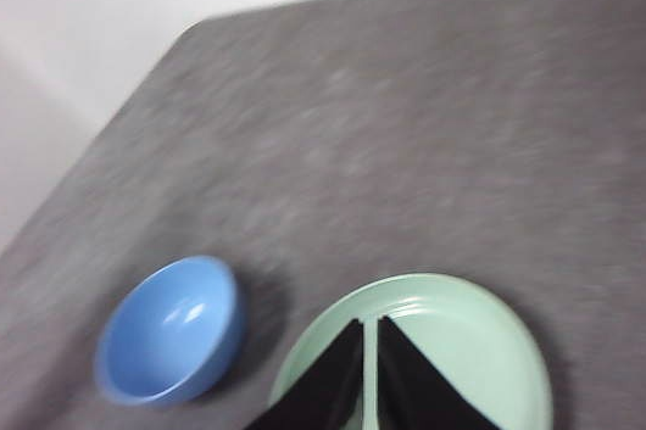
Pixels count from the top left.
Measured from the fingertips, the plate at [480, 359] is 0.295 meters away.
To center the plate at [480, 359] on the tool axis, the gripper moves 0.080 meters right and 0.175 meters down.
